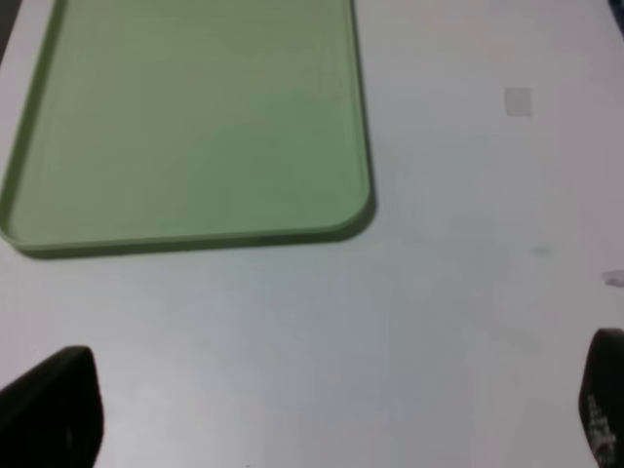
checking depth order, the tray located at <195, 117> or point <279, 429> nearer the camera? point <279, 429>
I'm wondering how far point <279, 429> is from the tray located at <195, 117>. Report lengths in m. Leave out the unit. 0.258
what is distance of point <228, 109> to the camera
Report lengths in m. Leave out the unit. 0.481
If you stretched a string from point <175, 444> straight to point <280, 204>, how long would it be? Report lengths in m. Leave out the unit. 0.176
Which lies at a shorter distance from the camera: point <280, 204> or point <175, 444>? point <175, 444>
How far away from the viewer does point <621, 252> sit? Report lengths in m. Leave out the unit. 0.395
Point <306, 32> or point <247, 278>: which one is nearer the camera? point <247, 278>
